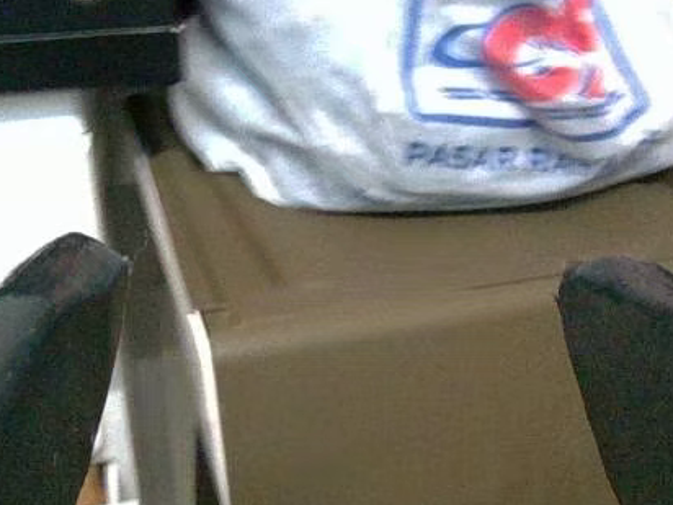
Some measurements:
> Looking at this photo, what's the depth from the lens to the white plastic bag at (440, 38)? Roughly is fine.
Around 15 inches.
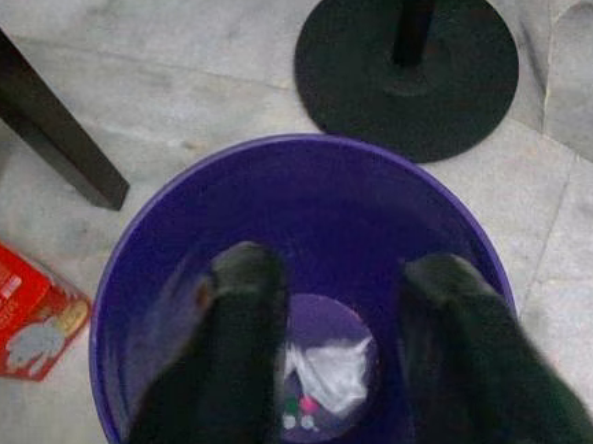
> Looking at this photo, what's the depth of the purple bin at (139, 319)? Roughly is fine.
Around 15 inches.
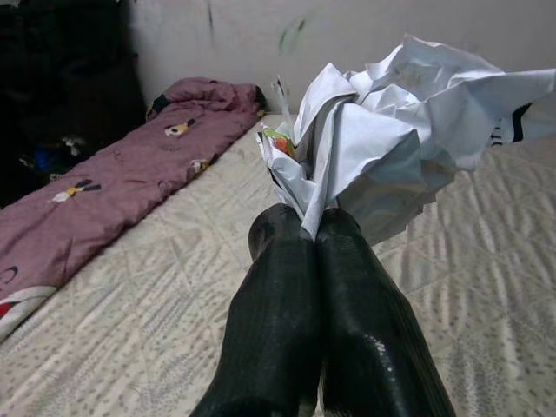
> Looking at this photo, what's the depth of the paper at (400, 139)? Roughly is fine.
Around 4 inches.
